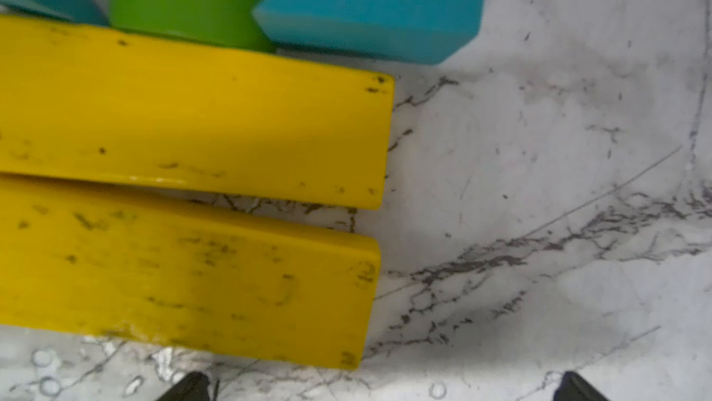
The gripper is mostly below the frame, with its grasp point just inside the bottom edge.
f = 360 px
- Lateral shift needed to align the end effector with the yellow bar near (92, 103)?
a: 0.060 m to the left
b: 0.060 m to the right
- a
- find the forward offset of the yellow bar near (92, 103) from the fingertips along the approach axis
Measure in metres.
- 0.009 m.
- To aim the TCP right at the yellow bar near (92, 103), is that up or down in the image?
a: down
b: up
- b
